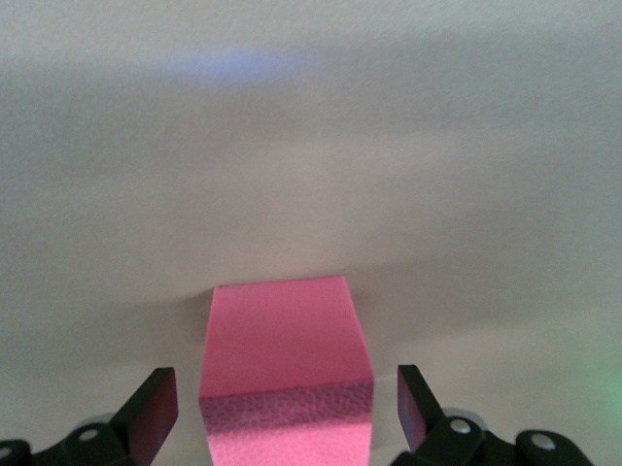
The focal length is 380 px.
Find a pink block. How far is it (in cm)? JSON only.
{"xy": [286, 395], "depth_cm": 12.5}
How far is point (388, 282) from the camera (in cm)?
18.4
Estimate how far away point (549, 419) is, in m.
0.262
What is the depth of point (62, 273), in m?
0.159
